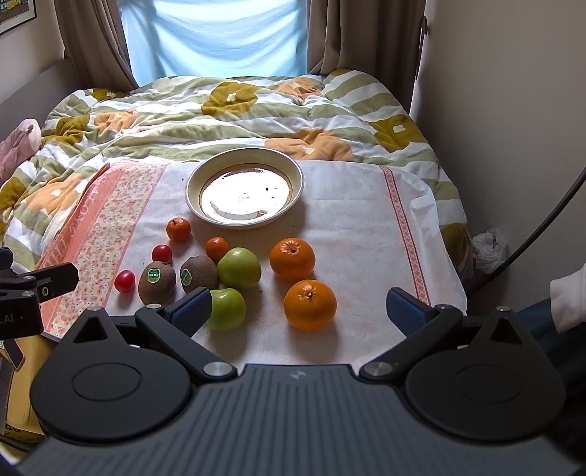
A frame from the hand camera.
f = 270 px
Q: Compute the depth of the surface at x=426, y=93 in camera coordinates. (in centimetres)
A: 121.0 cm.
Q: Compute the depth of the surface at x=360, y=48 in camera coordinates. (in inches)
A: 44.5 in.
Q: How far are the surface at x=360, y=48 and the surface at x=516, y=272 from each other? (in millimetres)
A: 1202 mm.
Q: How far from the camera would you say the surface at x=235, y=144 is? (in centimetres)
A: 87.1 cm.
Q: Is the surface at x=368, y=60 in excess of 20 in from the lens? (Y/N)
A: Y.
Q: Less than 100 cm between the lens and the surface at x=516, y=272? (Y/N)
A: Y.
